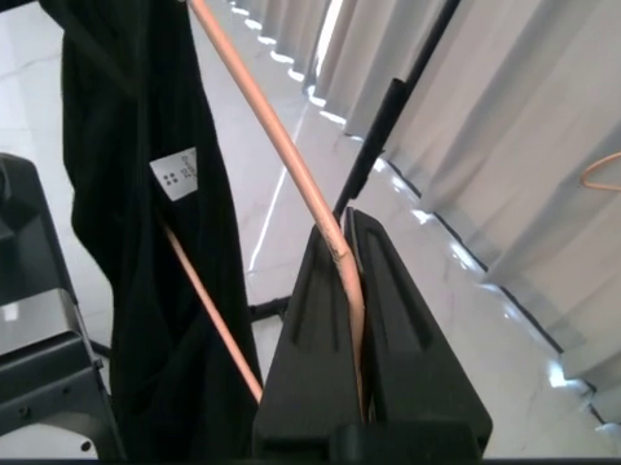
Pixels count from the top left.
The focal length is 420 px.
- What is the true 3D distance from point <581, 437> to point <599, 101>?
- I'd say 0.97 m.
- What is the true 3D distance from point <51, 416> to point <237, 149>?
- I'd say 1.42 m.
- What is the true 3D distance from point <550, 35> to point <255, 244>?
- I'd say 1.04 m.
